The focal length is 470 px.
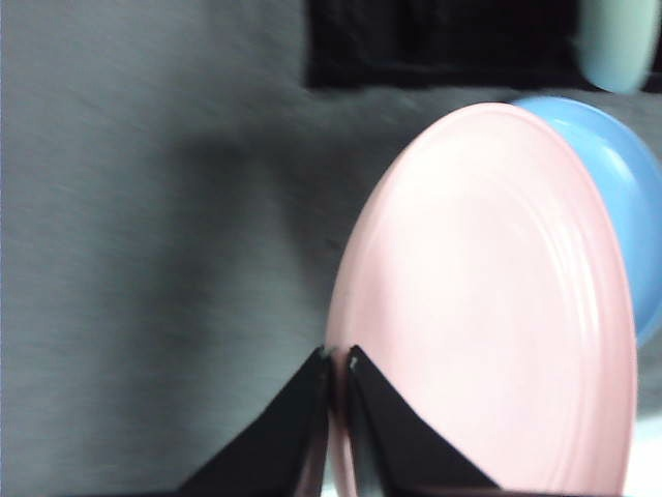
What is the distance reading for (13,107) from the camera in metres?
0.28

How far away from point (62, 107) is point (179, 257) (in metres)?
0.12

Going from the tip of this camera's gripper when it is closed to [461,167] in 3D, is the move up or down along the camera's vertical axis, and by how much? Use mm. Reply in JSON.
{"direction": "up", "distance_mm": 61}

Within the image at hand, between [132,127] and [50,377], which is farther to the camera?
[132,127]

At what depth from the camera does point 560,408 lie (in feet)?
0.72

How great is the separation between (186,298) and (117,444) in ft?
0.29

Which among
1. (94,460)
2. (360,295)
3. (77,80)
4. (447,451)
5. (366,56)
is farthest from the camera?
(366,56)

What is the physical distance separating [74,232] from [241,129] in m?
0.12

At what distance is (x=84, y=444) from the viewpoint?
0.27 metres

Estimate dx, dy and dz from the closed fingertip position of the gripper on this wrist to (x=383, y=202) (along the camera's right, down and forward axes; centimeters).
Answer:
(1.2, -4.4, 1.6)

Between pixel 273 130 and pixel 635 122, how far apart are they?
31.7cm

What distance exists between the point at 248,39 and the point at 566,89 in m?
0.26

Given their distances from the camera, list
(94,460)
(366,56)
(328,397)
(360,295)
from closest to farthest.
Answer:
(328,397)
(360,295)
(94,460)
(366,56)

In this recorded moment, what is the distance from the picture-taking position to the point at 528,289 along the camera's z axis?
213 millimetres

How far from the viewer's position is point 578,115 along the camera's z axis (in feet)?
1.20

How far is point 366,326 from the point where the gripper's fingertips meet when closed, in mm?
23

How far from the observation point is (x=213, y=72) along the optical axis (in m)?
0.32

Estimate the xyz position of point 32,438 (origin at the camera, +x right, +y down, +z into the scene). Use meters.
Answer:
(-0.169, 0.105, 0.260)

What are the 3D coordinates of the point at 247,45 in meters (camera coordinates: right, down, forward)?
(-0.064, -0.142, 0.329)

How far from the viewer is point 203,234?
30.1 cm

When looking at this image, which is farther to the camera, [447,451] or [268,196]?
[268,196]

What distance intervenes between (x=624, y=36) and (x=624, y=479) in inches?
9.12

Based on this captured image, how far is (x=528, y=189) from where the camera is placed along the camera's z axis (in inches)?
8.26

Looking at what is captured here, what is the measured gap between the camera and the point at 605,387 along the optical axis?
0.23 m

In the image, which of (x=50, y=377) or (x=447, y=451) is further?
(x=50, y=377)

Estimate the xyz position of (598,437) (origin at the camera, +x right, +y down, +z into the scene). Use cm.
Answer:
(12.3, 9.0, 22.4)

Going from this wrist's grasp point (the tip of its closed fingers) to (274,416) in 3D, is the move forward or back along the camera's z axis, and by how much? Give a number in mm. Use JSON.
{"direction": "back", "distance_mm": 36}
